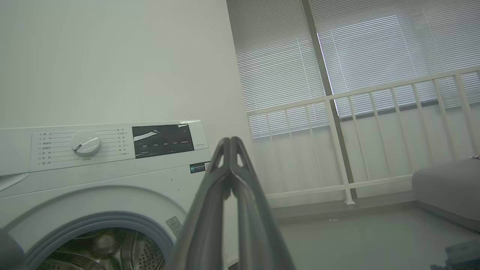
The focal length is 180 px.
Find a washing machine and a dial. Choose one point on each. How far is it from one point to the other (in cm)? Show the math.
Washing machine: pixel (100, 181), depth ≈ 40.1 cm
Dial: pixel (85, 144), depth ≈ 39.2 cm
Offset in the image plane ≈ 8.6 cm
Depth offset = 40.1 - 39.2 = 0.9 cm
Total distance = √(offset in the image plane² + depth offset²) = √(8.6² + 0.9²) = 8.6 cm
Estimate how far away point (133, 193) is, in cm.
43.9
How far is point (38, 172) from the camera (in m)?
0.344
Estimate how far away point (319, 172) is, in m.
1.759
